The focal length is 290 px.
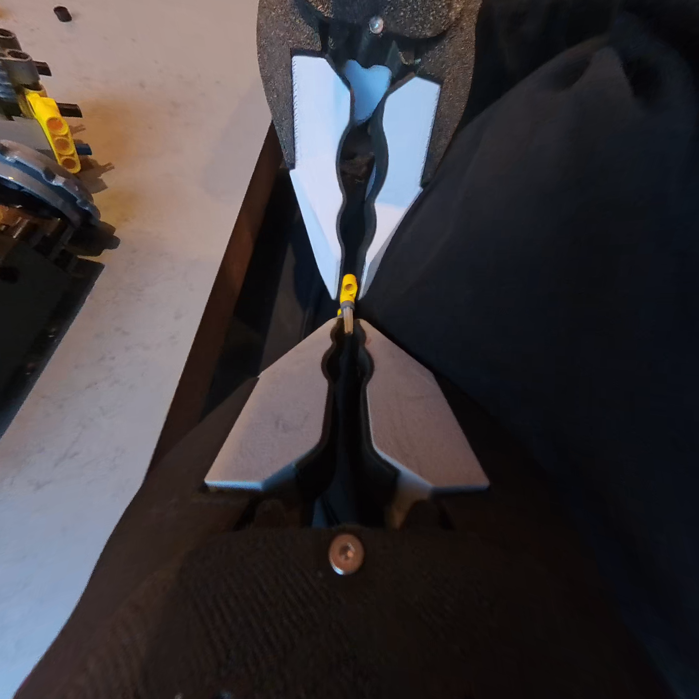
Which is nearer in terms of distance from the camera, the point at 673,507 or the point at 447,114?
the point at 673,507

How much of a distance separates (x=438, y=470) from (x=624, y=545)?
0.050 meters

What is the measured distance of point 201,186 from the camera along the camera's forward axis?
15.3 cm

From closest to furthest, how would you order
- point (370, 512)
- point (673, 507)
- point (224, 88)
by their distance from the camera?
1. point (673, 507)
2. point (370, 512)
3. point (224, 88)

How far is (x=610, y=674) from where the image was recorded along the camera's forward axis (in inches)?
1.53

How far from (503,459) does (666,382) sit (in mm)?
41

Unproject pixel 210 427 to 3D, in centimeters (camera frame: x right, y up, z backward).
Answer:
(-3.7, -2.1, -7.8)

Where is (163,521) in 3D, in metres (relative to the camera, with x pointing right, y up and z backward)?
(-0.037, -0.034, -0.058)

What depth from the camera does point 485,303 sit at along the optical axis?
0.097 m

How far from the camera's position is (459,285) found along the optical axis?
4.20 inches

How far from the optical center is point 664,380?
0.068 m

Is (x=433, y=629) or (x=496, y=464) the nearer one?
(x=433, y=629)

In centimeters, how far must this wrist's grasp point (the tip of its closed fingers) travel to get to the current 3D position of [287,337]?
3.8

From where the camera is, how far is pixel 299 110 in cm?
12.4

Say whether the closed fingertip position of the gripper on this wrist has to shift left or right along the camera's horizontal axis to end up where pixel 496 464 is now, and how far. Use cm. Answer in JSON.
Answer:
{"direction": "right", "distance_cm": 3.5}

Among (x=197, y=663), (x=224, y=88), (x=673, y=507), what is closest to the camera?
(x=197, y=663)

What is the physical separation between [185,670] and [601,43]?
0.634 ft

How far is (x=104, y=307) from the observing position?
126mm

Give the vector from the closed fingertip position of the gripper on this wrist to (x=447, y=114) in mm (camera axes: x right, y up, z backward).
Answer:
(45, 91, 20)

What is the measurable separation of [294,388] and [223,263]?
0.086m

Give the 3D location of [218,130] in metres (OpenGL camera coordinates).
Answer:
(-0.075, 0.124, -0.167)

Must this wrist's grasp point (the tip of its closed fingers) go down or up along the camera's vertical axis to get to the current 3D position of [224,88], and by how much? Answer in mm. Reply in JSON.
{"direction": "up", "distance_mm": 144}

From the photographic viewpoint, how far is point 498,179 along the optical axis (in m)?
0.104

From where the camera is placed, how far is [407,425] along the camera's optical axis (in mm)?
79

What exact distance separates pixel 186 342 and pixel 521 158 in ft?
0.476

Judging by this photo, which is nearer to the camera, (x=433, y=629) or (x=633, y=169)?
(x=433, y=629)

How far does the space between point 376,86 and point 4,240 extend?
0.537ft
